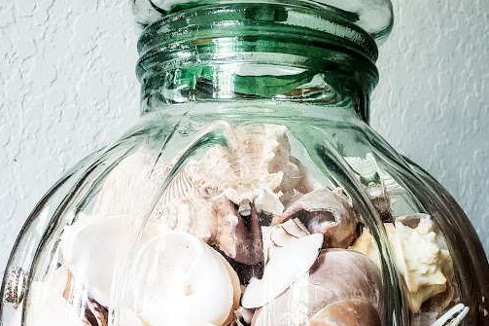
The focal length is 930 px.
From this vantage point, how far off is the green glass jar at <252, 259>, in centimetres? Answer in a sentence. In camera coordinates, the green glass jar at <252, 259> has a depth of 39.9 cm.
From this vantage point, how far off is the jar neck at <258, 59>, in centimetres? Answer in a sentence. In camera coordinates, the jar neck at <258, 59> has a depth of 44.4 cm.
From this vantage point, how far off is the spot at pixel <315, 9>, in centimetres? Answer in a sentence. In camera coordinates, the spot at pixel <315, 9> has a depth of 43.6 cm.
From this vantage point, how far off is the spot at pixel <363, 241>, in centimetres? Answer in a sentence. In camera coordinates, the spot at pixel <363, 241> has a depth of 42.3 cm.
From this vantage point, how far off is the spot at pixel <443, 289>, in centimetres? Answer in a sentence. In camera coordinates, the spot at pixel <443, 289> has a depth of 44.0 cm.
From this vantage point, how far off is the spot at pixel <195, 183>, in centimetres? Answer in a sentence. In camera coordinates, the spot at pixel <195, 183> has a depth of 41.9 cm.
